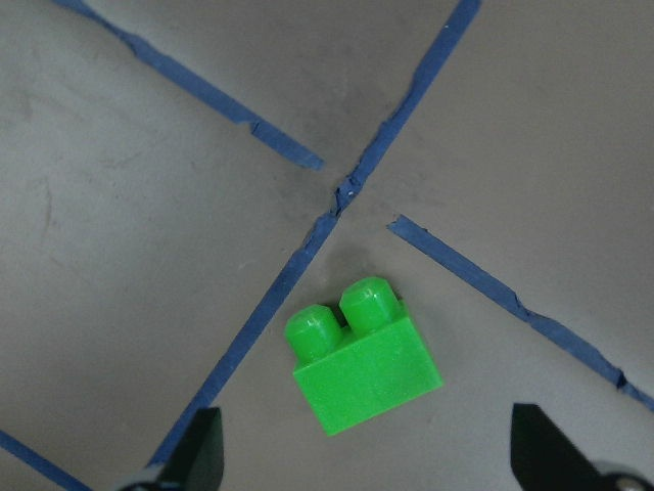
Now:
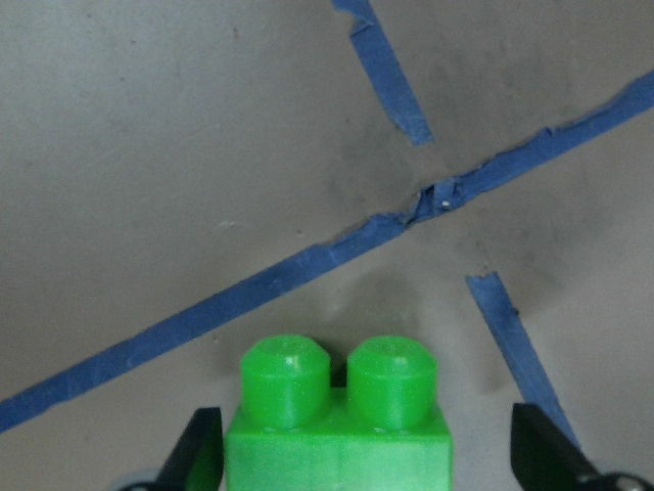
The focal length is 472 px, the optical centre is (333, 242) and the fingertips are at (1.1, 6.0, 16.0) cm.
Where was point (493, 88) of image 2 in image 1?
[340, 118]
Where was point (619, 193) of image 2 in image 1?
[445, 135]
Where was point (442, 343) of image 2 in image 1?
[393, 269]
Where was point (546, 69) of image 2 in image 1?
[363, 91]
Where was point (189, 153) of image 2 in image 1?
[203, 239]
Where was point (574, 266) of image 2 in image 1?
[443, 188]
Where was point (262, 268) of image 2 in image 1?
[274, 279]
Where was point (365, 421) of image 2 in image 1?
[360, 331]
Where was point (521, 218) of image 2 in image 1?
[397, 177]
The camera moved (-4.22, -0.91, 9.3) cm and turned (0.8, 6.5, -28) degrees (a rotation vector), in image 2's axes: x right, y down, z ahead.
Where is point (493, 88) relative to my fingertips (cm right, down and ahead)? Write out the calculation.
Same point in image 1: (340, 118)
Lens distortion: small
Without the rotation = (340, 118) rotated by (-0.8, -6.5, 28) degrees = (344, 130)
Parallax in x = 344 - 493 = -149 px
Pixels from centre = 344 - 333 = 11 px
Depth = (focal length * move right - pixels from centre * move ahead) / parallax = (472 * (-4.22) - 11 * 9.3) / (-149) = (-1991.84 - 102.3) / (-149) = -2094.14 / (-149) = 14.1 cm
Right of the camera = (x - centre x) * depth / focal length = (493 - 333) * 14.1 / 472 = 4.8 cm
Down from the camera = (y - centre y) * depth / focal length = (88 - 242) * 14.1 / 472 = -4.6 cm
From the fingertips = (right, down, depth) - fingertips = (4.8, -4.6, 14.1) - (1.1, 6.0, 16.0) = (3.7, -10.6, -1.9) cm
Between the fingers? no
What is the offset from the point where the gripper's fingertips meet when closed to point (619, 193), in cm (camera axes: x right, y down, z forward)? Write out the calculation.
Same point in image 1: (445, 135)
Lens distortion: small
Without the rotation = (445, 135) rotated by (-0.8, -6.5, 28) degrees = (426, 195)
Parallax in x = 426 - 619 = -193 px
Pixels from centre = 426 - 333 = 93 px
Depth = (focal length * move right - pixels from centre * move ahead) / parallax = (472 * (-4.22) - 93 * 9.3) / (-193) = (-1991.84 - 864.9) / (-193) = -2856.74 / (-193) = 14.8 cm
Right of the camera = (x - centre x) * depth / focal length = (619 - 333) * 14.8 / 472 = 9.0 cm
Down from the camera = (y - centre y) * depth / focal length = (193 - 242) * 14.8 / 472 = -1.5 cm
From the fingertips = (right, down, depth) - fingertips = (9.0, -1.5, 14.8) - (1.1, 6.0, 16.0) = (7.9, -7.5, -1.2) cm
Between the fingers? no
